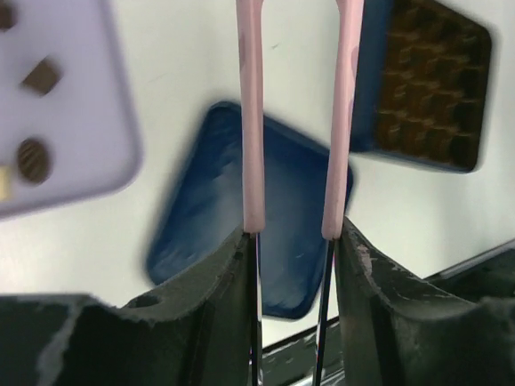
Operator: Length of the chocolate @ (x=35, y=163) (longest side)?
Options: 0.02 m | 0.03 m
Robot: 0.03 m
